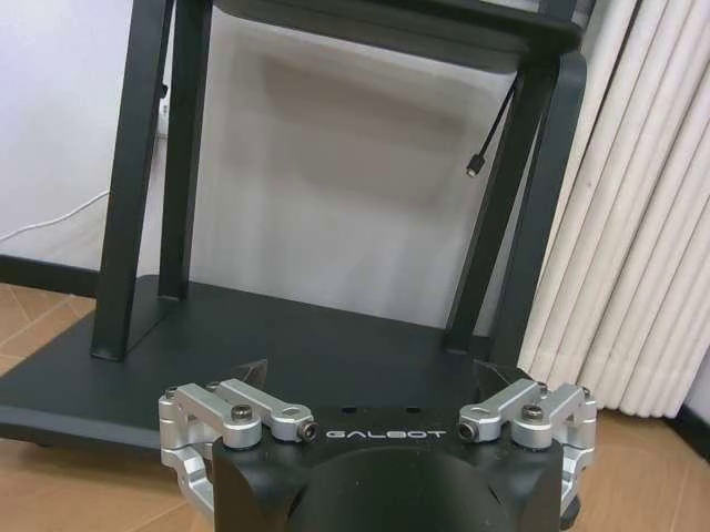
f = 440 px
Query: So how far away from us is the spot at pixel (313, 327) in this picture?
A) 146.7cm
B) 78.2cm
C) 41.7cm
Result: B
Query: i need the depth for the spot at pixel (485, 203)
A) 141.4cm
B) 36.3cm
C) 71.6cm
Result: C
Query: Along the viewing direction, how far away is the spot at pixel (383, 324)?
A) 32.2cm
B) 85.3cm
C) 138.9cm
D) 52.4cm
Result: B
